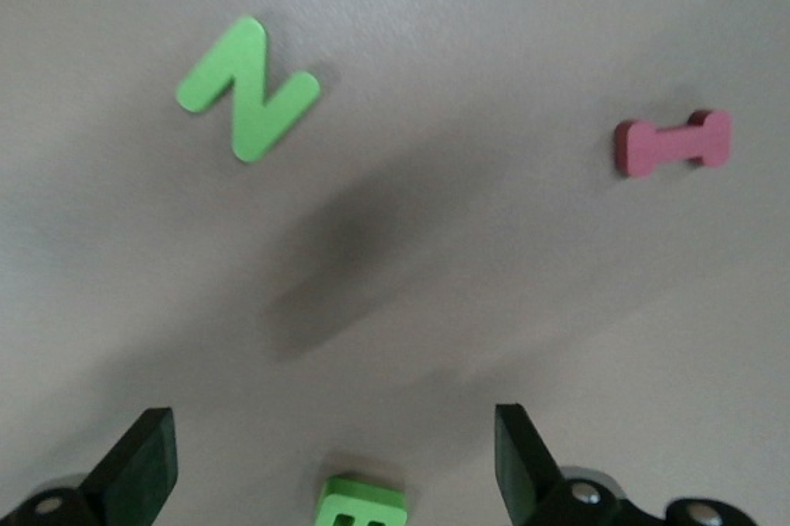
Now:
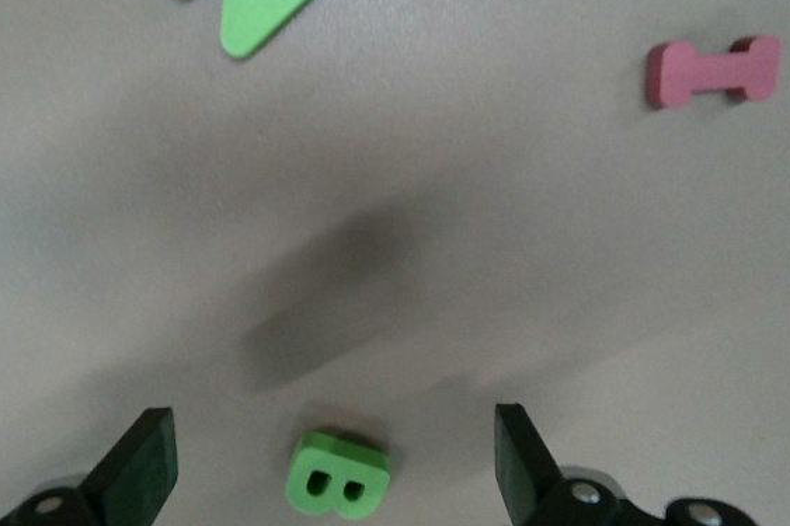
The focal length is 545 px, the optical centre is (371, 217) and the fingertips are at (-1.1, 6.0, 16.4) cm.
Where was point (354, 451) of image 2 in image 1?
[373, 494]
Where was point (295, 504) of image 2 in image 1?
out of view
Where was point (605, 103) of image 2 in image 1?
[580, 173]
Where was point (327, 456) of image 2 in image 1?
[350, 500]
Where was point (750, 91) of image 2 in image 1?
[707, 159]
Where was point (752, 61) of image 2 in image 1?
[707, 133]
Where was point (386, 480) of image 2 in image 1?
[404, 518]
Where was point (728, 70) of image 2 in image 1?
[687, 143]
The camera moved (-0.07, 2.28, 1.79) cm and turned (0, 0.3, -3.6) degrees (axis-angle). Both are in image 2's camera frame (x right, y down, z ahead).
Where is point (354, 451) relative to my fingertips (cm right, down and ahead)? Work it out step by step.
Same point in image 1: (373, 494)
Lens distortion: small
Corrected for the turn = (373, 494) rotated by (0, -0.3, 3.6) degrees = (353, 494)
Shift in y = 494 − 451 = 43 px
Pixels from centre = 494 − 217 = 277 px
Depth = (focal length × move down − pixels from centre × move ahead) ÷ shift = (545 × 2.28 − 277 × 1.79) ÷ 43 = (1242.6 − 495.83) ÷ 43 = 746.77 ÷ 43 = 17.4 cm
Right of the camera = (x − centre x) × depth ÷ focal length = (354 − 371) × 17.4 ÷ 545 = -0.5 cm
Down from the camera = (y − centre y) × depth ÷ focal length = (451 − 217) × 17.4 ÷ 545 = 7.5 cm
Offset = (right, down, depth) − fingertips = (-0.5, 7.5, 17.4) − (-1.1, 6.0, 16.4) = (0.6, 1.5, 1.0) cm
Between the fingers? maybe
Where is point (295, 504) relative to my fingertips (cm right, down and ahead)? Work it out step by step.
Same point in image 1: out of view, so can't triangulate
Depth ≈ 17.5 cm
Right of the camera = (x − centre x) × depth ÷ focal length = (295 − 371) × 17.5 ÷ 545 = -2.4 cm
Down from the camera = (y − centre y) × depth ÷ focal length = (504 − 217) × 17.5 ÷ 545 = 9.2 cm
Offset = (right, down, depth) − fingertips = (-2.4, 9.2, 17.5) − (-1.1, 6.0, 16.4) = (-1.3, 3.2, 1.1) cm
Between the fingers? no
